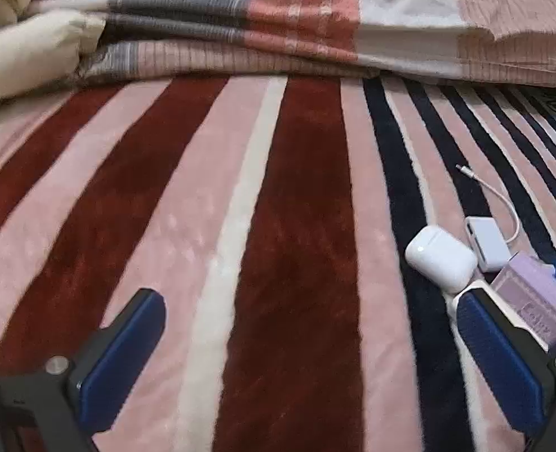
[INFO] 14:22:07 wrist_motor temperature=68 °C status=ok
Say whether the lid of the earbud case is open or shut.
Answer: The lid of the earbud case is shut.
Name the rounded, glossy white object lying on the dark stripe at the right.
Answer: It is an earbud case.
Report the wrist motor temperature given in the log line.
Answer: The wrist motor temperature is 68 °C.
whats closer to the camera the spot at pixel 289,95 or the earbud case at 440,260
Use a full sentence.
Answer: Looking at the spot at pixel 289,95 and the earbud case at 440,260, what sits nearer the lens is the earbud case at 440,260.
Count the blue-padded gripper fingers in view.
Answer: There are two blue-padded gripper fingers in view.
